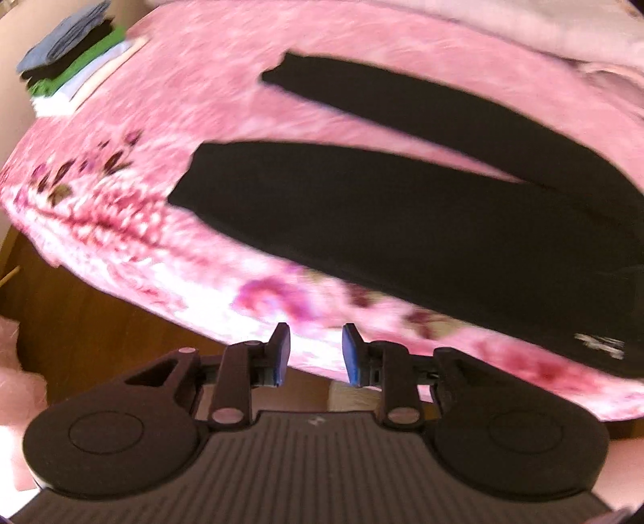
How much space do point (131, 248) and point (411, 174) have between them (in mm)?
363

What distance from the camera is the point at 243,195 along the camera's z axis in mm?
344

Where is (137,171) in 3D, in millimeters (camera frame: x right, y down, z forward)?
(-267, -136, 378)

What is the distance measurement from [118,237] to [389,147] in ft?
1.253

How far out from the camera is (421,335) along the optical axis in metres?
0.282

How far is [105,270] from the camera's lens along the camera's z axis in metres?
0.430

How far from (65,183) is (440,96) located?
0.666 metres

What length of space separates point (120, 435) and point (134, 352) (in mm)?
1086

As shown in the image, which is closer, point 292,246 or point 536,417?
point 536,417

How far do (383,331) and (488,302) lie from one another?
11.5 cm

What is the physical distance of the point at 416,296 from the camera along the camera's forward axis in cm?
28.5

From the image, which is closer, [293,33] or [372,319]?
[372,319]

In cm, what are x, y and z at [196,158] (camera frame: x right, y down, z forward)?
(-16.8, -14.7, 37.9)

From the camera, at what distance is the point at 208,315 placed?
0.379 m

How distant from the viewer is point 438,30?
0.538m

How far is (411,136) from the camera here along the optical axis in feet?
1.282

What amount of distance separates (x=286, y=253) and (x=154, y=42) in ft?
2.624

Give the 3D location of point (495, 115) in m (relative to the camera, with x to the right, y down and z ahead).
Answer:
(0.303, -0.255, 0.411)

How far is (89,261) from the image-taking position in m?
0.434

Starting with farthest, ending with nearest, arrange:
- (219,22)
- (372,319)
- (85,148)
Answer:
(219,22) → (85,148) → (372,319)

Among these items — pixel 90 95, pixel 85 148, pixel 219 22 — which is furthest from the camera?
pixel 219 22

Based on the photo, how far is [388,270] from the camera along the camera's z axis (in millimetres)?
296

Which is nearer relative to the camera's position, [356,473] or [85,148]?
[356,473]
